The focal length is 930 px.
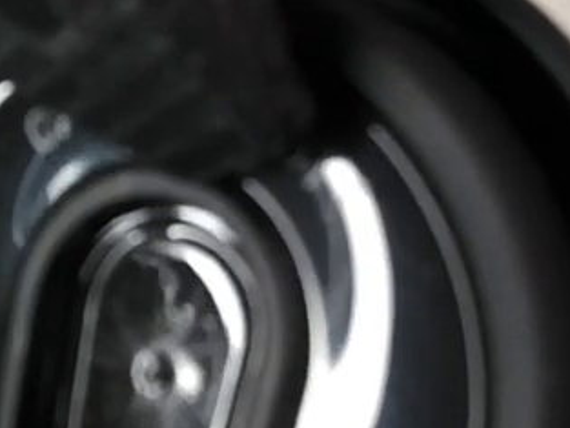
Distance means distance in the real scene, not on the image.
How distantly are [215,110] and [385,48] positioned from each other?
3.3 cm

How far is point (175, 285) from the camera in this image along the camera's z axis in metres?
0.10

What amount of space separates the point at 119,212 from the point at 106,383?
0.02 meters

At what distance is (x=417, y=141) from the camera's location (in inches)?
3.56

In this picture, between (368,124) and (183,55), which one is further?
(368,124)

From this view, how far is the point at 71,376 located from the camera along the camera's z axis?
0.336 ft

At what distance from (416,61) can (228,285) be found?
0.100 feet

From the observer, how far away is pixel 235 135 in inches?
2.66

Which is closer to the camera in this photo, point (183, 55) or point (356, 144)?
point (183, 55)

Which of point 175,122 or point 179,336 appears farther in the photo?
point 179,336

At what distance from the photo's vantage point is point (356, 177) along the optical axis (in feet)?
0.31

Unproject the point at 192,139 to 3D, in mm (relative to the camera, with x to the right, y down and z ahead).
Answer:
(-7, -6, 70)

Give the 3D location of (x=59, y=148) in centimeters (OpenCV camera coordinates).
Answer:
(-2.6, -0.8, 10.6)

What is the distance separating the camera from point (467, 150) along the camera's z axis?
0.290 ft

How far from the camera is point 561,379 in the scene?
0.09 metres

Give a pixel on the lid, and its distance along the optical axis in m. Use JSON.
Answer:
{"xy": [434, 341], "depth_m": 0.090}

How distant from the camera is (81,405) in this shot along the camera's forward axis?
0.10 m
